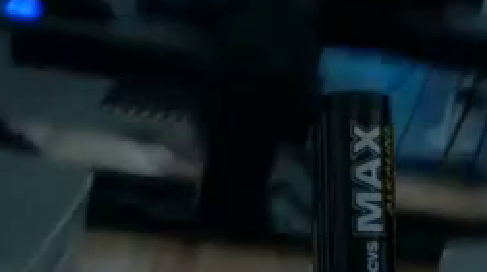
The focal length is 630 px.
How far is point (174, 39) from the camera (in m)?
0.773
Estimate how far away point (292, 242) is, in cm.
49.6
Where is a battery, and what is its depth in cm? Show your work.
Pixel: (350, 230)
Endpoints: (314, 240), (395, 240)
Size in pixels = 395 - 314 = 81 px
Real size ≈ 1.3 cm
Depth = focal length * real size / size in pixels = 630 * 1.3 / 81 = 10.1 cm
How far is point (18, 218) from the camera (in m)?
0.388
